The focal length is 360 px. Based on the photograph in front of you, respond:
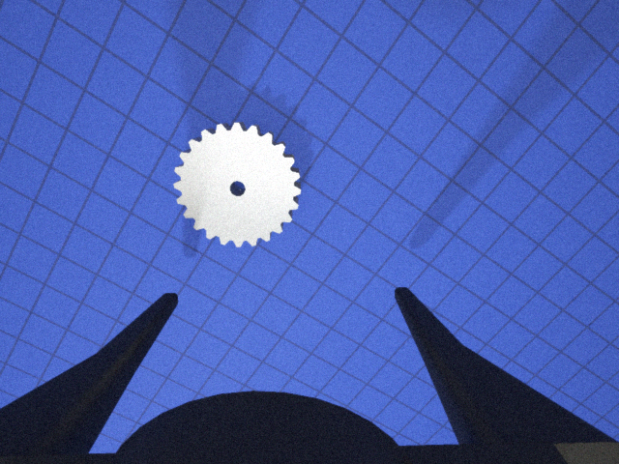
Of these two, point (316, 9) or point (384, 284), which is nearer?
point (316, 9)

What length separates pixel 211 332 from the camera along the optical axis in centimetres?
17.6

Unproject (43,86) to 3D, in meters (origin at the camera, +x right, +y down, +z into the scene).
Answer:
(-0.101, -0.055, 0.138)

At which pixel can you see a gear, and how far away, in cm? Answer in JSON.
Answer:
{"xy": [245, 165], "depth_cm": 13.9}

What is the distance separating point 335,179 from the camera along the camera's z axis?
0.500ft

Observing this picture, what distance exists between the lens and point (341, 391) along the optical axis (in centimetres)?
19.1

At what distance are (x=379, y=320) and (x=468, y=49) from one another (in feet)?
0.397

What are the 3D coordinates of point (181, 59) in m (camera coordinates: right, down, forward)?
(-0.048, -0.064, 0.136)

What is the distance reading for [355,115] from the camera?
14.4 centimetres

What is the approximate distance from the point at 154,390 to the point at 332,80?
0.172 metres

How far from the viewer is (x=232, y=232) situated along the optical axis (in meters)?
0.148

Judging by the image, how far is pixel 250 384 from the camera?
18.8cm

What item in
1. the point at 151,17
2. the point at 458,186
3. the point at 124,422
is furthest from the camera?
the point at 124,422

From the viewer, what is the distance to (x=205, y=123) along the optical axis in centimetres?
14.4

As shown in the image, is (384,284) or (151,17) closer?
(151,17)

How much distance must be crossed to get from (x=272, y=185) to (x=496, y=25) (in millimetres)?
102

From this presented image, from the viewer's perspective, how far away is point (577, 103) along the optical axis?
14.4 cm

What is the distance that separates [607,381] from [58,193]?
0.924 ft
